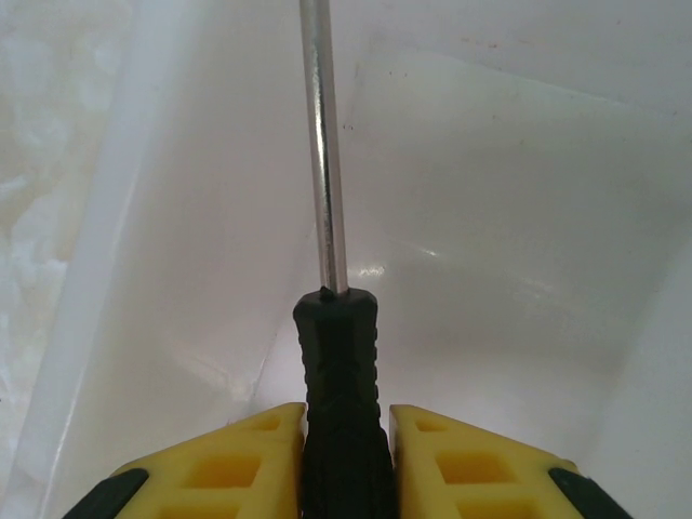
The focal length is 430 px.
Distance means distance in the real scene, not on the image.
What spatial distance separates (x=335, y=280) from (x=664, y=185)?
9.4 cm

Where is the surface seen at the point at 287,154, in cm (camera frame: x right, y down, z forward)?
(-1.9, -3.6, 14.0)

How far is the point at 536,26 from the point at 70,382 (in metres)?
0.203

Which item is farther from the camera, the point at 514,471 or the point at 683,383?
the point at 683,383

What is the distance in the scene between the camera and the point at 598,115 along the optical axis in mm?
114

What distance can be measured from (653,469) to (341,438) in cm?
10.0

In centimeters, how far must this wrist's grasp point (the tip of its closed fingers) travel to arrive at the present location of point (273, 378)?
5.5

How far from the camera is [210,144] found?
147 millimetres

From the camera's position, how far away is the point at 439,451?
69 millimetres

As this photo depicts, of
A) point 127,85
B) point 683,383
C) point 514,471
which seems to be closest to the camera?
point 514,471

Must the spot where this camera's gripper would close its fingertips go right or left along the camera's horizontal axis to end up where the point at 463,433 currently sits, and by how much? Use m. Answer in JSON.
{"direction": "right", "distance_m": 0.020}

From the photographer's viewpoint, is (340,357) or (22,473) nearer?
(340,357)

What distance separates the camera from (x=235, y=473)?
69 millimetres

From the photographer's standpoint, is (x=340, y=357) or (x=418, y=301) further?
(x=418, y=301)

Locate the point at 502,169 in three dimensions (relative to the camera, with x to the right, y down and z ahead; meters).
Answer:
(0.045, -0.027, 0.122)

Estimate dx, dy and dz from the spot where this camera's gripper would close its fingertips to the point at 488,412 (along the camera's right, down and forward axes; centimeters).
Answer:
(4.1, 0.9, 3.2)

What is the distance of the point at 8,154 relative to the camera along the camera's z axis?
170mm

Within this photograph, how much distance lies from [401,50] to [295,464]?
11.6 cm

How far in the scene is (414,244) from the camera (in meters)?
0.129

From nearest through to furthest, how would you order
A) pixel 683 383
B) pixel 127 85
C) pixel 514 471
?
pixel 514 471 → pixel 683 383 → pixel 127 85

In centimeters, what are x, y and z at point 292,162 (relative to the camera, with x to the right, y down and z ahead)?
(-1.8, -3.3, 14.0)

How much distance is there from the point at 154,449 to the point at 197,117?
0.123 meters

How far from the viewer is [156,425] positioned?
157mm

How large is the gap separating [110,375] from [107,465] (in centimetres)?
3.6

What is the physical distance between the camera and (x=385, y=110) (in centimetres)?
12.9

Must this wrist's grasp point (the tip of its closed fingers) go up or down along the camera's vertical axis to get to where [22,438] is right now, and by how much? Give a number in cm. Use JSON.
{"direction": "down", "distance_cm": 3.7}

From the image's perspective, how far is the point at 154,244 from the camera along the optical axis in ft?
0.506
